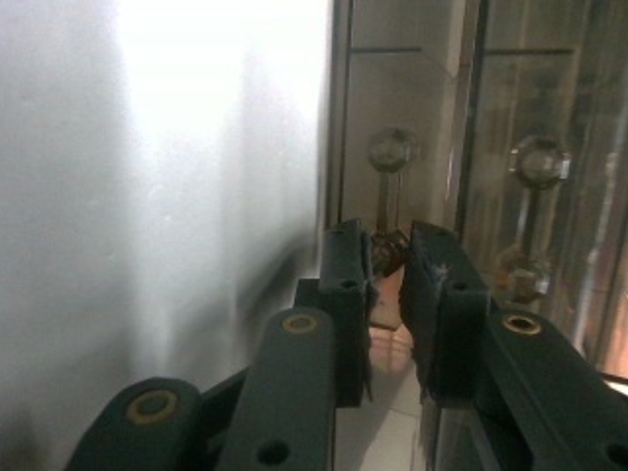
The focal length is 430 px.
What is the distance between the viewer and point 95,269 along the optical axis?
2.26 inches

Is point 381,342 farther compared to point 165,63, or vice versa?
point 381,342

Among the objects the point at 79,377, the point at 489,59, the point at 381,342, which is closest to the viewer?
the point at 79,377

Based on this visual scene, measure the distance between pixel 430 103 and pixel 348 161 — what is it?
0.022 m

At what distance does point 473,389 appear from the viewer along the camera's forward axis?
7.1 centimetres

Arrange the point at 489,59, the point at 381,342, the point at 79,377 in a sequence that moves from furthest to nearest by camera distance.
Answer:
the point at 381,342
the point at 489,59
the point at 79,377

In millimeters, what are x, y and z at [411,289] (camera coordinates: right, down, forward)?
(21, 11, 89)

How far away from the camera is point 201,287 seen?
76 mm

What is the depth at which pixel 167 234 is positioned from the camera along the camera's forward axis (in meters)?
0.067

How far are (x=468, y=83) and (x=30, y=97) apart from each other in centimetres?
7.1

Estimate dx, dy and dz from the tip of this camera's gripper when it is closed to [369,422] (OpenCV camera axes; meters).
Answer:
(-0.001, 0.044, 0.002)

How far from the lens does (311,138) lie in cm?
8.9

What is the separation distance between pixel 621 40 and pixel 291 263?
73 millimetres

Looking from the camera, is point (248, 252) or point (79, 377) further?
point (248, 252)

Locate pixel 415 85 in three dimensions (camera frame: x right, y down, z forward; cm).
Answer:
(2.1, -3.1, 8.6)

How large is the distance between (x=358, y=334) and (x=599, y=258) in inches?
1.90

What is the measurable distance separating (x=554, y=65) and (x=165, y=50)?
2.59 inches

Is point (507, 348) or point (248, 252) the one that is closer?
point (507, 348)

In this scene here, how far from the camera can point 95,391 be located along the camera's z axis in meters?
0.056

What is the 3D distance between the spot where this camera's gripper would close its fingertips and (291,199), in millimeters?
36

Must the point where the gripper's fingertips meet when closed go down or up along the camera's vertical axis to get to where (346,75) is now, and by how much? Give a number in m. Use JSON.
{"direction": "up", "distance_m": 0.041}

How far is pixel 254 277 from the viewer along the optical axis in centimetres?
8.2

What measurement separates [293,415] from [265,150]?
0.045m

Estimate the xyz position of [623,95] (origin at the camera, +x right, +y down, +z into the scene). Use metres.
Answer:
(0.054, -0.024, 0.070)

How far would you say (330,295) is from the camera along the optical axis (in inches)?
2.80

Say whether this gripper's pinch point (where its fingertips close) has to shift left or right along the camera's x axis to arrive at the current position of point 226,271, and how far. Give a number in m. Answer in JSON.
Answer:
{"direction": "left", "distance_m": 0.033}

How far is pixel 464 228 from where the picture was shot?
8.7 centimetres
